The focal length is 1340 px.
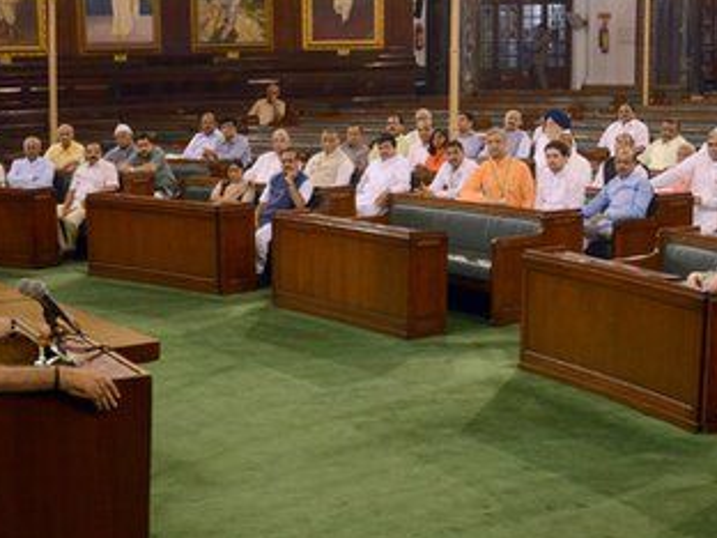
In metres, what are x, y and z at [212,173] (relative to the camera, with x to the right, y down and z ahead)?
(-1.48, -0.97, 13.56)

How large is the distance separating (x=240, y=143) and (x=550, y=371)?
7.59 m

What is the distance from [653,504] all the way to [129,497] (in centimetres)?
282

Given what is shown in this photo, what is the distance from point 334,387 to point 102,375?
13.9 ft

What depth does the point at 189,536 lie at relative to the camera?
5477 millimetres

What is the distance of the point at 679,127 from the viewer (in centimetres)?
1514

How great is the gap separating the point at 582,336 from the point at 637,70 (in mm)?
15940

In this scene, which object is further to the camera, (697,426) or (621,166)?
(621,166)

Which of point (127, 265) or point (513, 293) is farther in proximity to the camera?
point (127, 265)

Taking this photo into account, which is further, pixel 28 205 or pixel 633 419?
pixel 28 205

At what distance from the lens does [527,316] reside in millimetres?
8017

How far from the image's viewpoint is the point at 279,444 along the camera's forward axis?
667 cm

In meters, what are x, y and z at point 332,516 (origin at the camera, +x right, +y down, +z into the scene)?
(-0.11, 1.04, 5.67)

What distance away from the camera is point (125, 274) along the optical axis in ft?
36.9

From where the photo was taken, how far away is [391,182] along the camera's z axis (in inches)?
464

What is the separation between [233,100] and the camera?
19.7 meters

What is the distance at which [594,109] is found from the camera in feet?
61.3

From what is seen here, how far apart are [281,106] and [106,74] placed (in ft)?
8.77

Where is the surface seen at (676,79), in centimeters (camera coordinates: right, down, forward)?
(488, -291, 2038)

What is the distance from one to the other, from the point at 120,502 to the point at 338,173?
29.5ft

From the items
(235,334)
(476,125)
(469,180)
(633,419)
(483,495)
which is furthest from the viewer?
(476,125)

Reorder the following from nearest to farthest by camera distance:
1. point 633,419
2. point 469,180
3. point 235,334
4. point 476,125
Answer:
point 633,419, point 235,334, point 469,180, point 476,125

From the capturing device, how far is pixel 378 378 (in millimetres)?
7924
